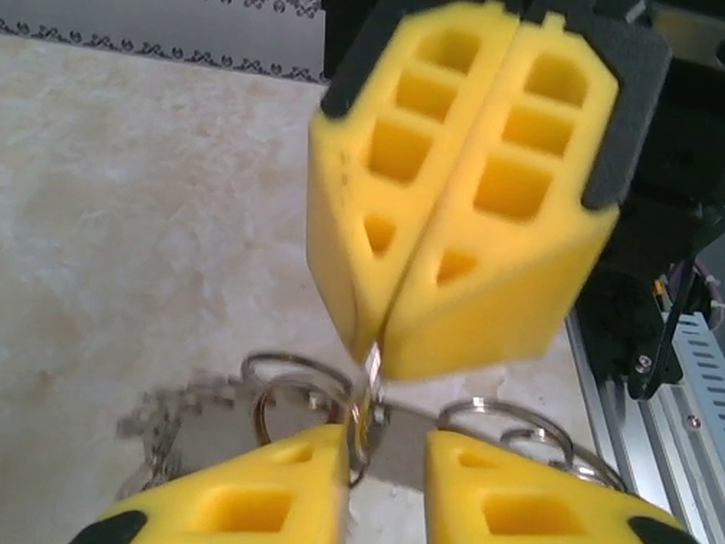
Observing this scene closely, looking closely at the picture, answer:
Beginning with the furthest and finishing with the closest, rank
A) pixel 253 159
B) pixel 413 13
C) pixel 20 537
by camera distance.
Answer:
pixel 253 159, pixel 20 537, pixel 413 13

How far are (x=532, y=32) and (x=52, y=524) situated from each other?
334 millimetres

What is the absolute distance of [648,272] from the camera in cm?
14.2

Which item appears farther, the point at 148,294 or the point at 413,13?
the point at 148,294

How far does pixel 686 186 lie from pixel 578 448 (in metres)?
0.279

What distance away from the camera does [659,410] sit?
1.327ft

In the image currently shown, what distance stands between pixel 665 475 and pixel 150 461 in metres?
0.328

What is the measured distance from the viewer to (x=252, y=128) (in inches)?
21.63

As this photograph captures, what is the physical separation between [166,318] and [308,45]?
0.409 m

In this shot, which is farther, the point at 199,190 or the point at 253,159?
the point at 253,159

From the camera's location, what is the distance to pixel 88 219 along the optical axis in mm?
446

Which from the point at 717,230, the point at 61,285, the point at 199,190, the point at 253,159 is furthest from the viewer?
the point at 253,159

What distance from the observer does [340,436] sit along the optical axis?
0.088m

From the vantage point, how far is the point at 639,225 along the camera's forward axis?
0.135 metres

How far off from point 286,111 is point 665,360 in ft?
1.357

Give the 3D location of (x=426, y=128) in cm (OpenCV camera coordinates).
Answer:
(1.0, -2.3, 8.9)

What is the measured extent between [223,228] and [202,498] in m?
0.405

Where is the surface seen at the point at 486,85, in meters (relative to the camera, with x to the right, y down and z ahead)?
(0.021, -0.031, 0.092)

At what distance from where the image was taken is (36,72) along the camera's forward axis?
559 millimetres

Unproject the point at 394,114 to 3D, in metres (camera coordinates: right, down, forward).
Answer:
(0.005, -0.025, 0.090)

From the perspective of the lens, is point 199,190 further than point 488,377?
Yes

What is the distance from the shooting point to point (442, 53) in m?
0.101

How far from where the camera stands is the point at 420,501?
0.341 meters
